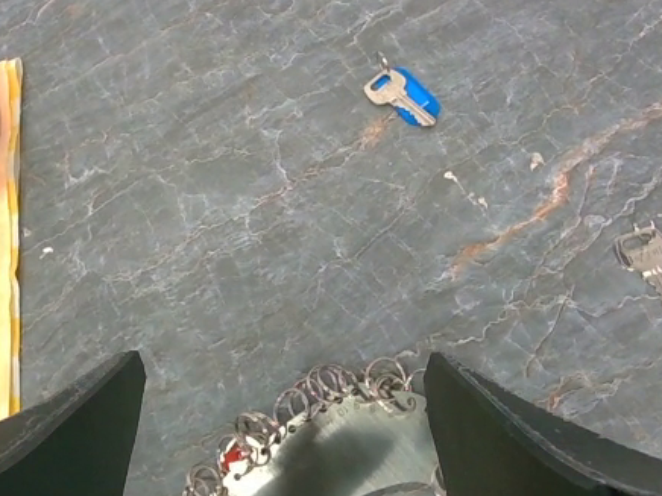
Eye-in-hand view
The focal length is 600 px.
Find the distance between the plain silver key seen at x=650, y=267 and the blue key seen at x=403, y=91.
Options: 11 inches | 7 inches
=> 7 inches
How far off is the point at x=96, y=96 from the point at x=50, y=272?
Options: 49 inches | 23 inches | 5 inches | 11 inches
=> 5 inches
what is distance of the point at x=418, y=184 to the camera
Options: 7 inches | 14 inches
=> 14 inches
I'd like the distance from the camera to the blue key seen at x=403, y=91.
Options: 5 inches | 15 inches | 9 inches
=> 15 inches
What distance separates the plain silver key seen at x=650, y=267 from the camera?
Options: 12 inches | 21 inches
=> 12 inches
